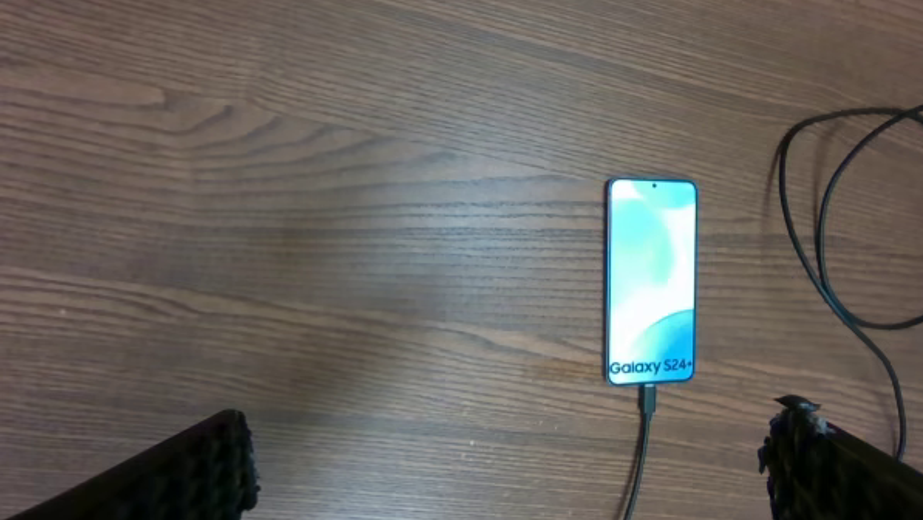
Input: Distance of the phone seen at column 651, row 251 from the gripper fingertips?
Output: The gap is 12.5 inches.
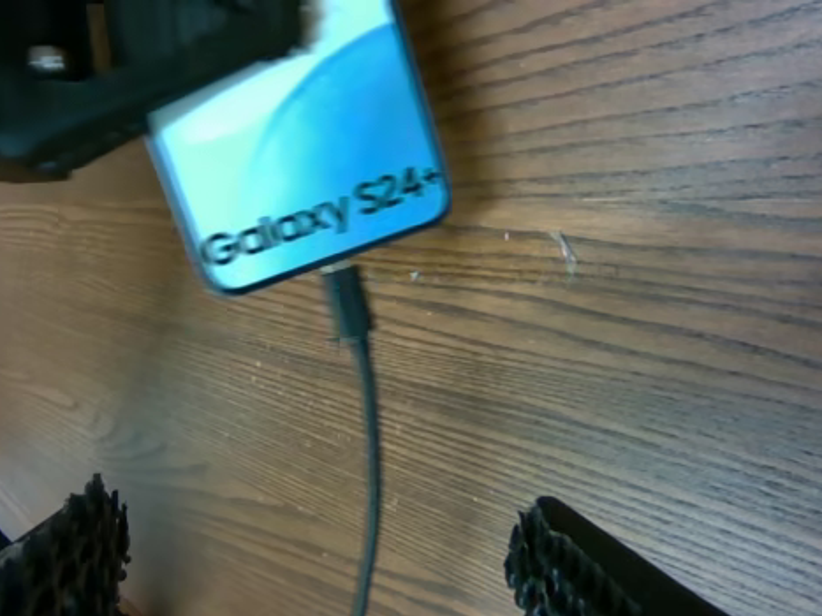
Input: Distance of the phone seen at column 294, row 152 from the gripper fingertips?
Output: The gap is 4.0 inches.
